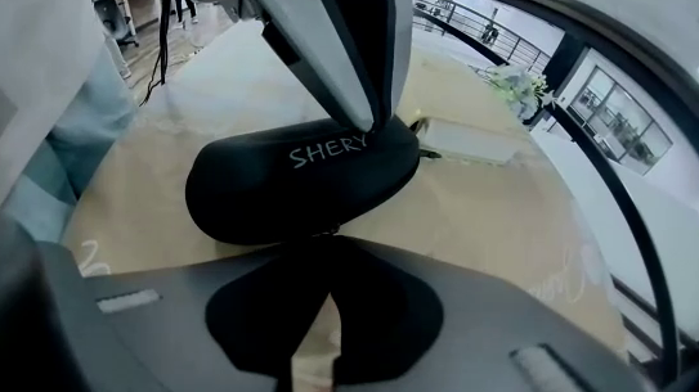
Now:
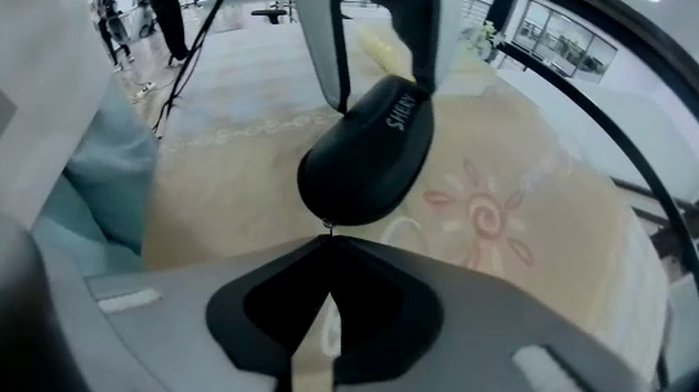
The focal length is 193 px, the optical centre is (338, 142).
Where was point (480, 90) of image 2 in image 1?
[505, 159]
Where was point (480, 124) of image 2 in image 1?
[483, 206]
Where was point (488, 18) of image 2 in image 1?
[544, 72]
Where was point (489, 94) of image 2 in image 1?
[516, 164]
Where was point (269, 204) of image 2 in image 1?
[172, 211]
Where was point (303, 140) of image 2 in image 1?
hidden
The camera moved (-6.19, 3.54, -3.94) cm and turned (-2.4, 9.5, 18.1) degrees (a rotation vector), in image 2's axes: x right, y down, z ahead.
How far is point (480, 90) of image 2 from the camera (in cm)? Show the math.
In image 1: (505, 159)
Lens distortion: too large to triangulate
Depth by eye ≈ 26.0 cm
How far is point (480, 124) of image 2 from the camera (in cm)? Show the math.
In image 1: (483, 206)
Lens distortion: too large to triangulate
Depth by eye ≈ 21.3 cm
